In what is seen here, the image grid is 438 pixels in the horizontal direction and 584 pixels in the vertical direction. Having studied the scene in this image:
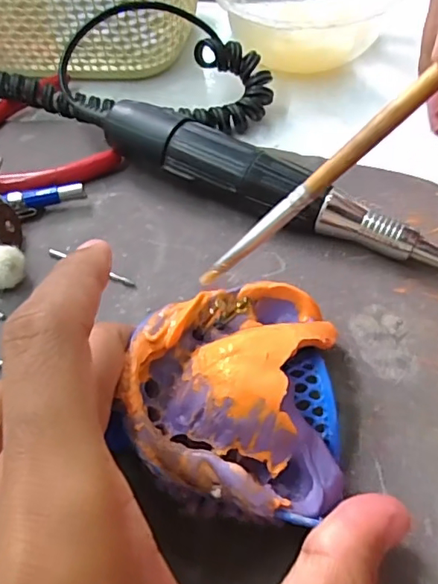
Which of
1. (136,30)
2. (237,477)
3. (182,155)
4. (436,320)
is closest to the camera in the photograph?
(237,477)

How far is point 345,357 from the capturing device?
0.609 feet

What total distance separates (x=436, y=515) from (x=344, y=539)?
0.040m

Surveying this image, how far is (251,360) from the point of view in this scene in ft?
0.496

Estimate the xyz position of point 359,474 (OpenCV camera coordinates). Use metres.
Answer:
(0.040, 0.052, 0.161)

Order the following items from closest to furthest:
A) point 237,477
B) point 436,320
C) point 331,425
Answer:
point 237,477 → point 331,425 → point 436,320

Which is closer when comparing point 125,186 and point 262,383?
point 262,383

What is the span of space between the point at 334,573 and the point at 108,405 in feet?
0.209

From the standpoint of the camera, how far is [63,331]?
106mm

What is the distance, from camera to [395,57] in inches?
12.17

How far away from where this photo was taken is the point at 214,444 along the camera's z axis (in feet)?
0.483

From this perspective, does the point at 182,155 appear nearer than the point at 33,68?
Yes

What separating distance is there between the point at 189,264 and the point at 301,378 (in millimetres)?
70

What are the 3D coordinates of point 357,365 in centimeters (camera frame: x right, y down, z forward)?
(4.5, 2.4, 18.3)

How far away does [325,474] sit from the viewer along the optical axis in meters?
0.149

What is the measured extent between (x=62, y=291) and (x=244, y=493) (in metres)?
0.065

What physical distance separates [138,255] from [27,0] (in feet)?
0.519

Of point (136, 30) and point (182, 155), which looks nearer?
point (182, 155)

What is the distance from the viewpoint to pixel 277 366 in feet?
0.498

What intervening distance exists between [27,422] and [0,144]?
21.2 centimetres

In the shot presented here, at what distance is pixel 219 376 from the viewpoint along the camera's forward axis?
14.9 centimetres

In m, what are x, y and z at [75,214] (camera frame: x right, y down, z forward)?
(-0.065, -0.035, 0.231)

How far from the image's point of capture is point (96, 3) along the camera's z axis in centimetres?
25.5
